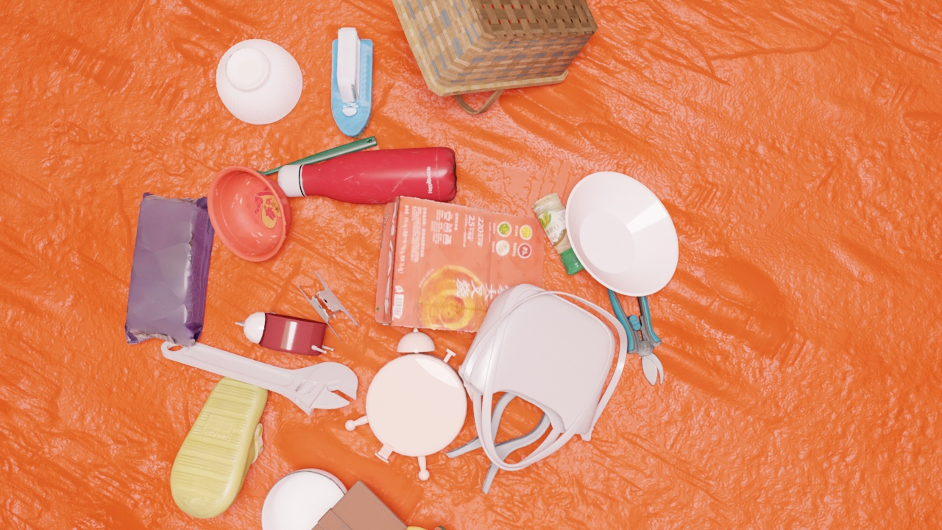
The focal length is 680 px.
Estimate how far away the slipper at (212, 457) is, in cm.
87.8
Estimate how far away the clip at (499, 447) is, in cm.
89.5
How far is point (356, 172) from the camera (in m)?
0.870
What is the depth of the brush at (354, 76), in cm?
91.6
